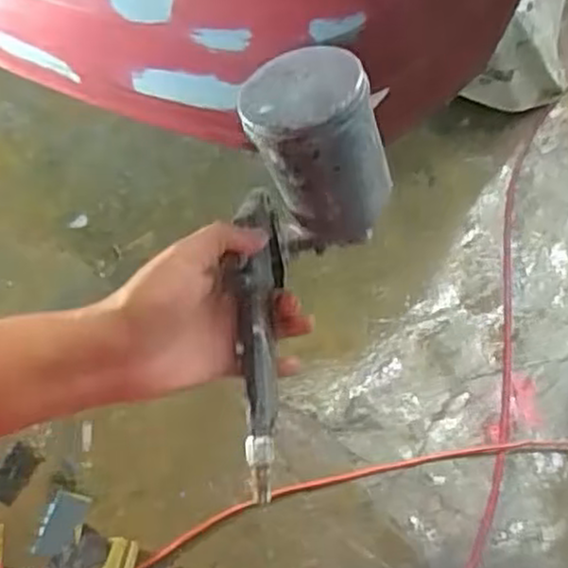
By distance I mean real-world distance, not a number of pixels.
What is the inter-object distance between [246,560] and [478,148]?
3.823 feet

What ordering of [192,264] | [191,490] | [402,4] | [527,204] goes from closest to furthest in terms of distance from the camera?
[192,264], [402,4], [191,490], [527,204]

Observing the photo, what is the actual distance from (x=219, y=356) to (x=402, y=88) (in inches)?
38.91

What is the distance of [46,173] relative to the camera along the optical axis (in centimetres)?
195.7

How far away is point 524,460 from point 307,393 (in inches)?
18.11

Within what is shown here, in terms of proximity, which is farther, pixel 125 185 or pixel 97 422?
pixel 125 185

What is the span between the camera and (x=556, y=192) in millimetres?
1875

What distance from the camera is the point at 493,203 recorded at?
1856 mm

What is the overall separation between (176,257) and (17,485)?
1.19 metres

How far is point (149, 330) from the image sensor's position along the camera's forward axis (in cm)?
43.7

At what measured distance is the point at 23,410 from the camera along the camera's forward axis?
435 mm

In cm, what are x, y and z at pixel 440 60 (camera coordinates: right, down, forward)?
(30.2, -42.9, 140.8)

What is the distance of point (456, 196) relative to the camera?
184.8cm

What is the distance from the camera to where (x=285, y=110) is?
1.433ft

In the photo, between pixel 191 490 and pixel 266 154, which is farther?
pixel 191 490

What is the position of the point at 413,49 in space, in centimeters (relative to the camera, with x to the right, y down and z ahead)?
(22.7, -41.2, 128.3)

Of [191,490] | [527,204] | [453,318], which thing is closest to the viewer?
[191,490]

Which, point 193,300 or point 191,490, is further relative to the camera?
point 191,490

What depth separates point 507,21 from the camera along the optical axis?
154.8 centimetres

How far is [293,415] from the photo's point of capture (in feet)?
5.19

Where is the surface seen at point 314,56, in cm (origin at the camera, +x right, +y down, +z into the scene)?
(1.9, -14.2, 45.7)

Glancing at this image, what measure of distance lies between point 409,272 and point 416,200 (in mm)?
198

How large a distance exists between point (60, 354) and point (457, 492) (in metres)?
1.20
